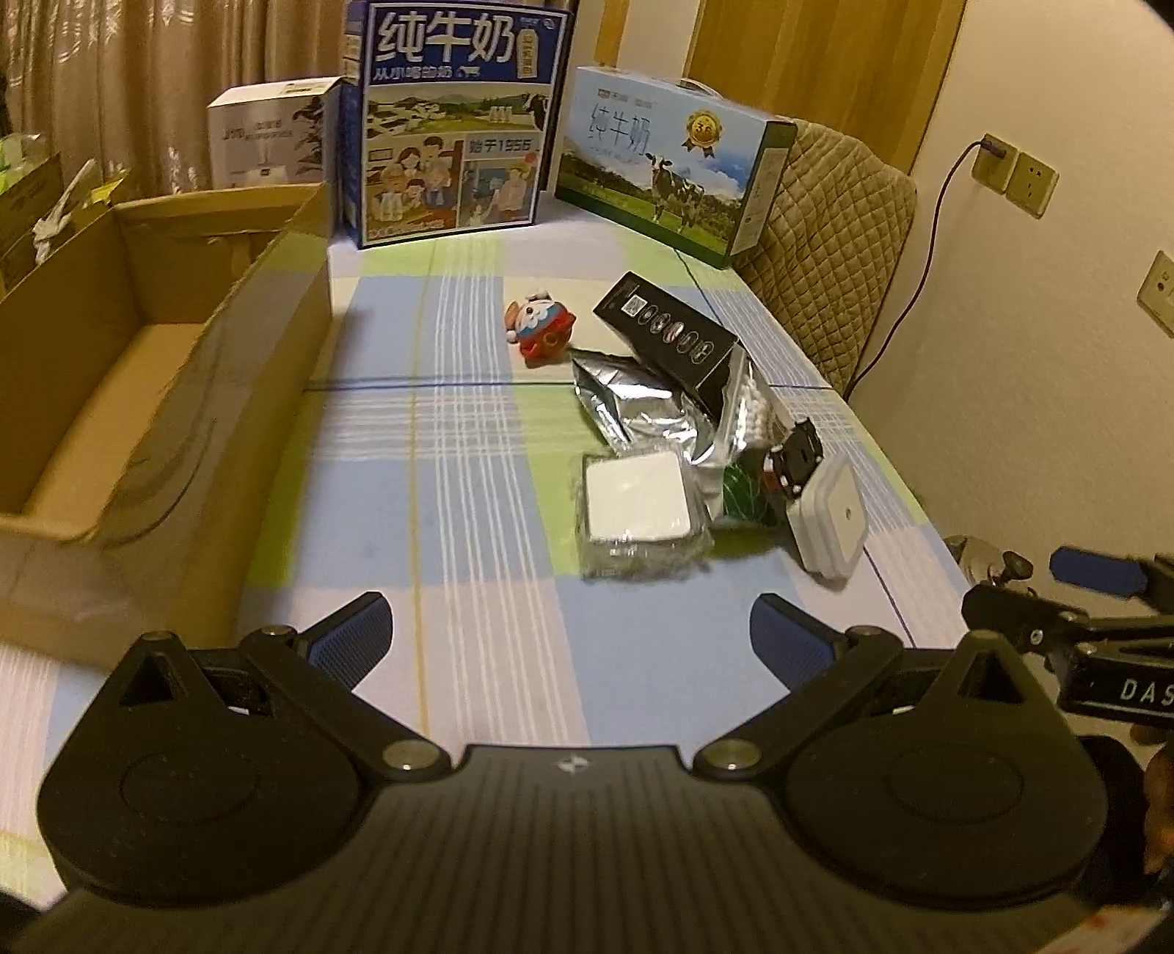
the depth at the cardboard box seen at 161,346 (cm)? Round it. Answer in JSON.
=> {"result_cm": 38}
Is the breadth of the small red toy smaller than 3 cm? Answer in JSON.
=> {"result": false}
Let me know the depth of the small red toy. (in cm) Round it. Answer in JSON.
=> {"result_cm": 42}
